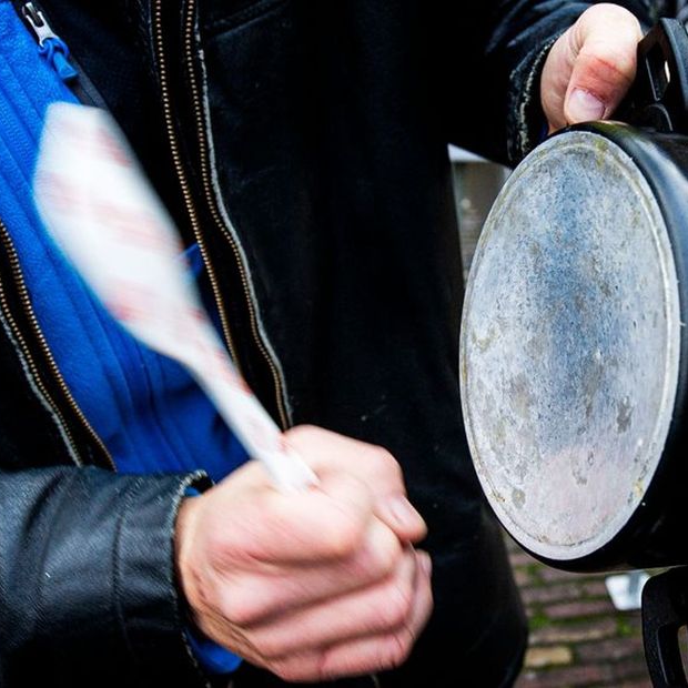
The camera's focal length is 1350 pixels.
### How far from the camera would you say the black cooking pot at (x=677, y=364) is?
513 mm

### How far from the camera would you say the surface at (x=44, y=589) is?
601 mm

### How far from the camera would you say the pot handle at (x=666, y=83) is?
591 mm

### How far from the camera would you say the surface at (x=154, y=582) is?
593 mm

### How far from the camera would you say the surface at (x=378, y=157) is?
805 mm

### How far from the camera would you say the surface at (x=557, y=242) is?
604 mm

